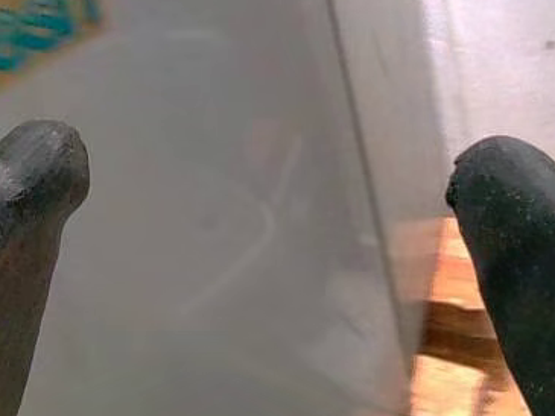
**Question:** How far into the scene is the spot at [508, 274], counting from the camera?
A. 14.4 cm
B. 23.8 cm
C. 8.7 cm
**Answer:** C

**Question:** Does the spot at [494, 208] appear deeper in the image than the spot at [2, 290]?
A. Yes
B. No
**Answer:** A

**Question:** The spot at [485, 263] is how far from the camera?
A. 9.4 cm
B. 14.5 cm
C. 22.3 cm
**Answer:** A

**Question:** closest to cam between the spot at [469, 187] and the spot at [23, 231]?
A. the spot at [23, 231]
B. the spot at [469, 187]
**Answer:** A

**Question:** Looking at this photo, what's the depth of the spot at [546, 377]?
A. 4.9 cm
B. 8.1 cm
**Answer:** B

**Question:** Work out how far the spot at [469, 187] is from the spot at [546, 377].
A. 3.0 cm
B. 0.5 cm
C. 1.6 cm
D. 0.9 cm
**Answer:** A

